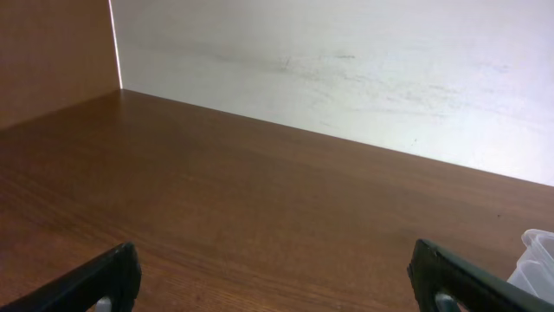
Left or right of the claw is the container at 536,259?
right
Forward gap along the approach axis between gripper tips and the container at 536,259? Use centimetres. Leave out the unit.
10.4
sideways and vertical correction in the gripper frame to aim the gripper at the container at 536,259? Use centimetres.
22.0 to the right, 11.1 down
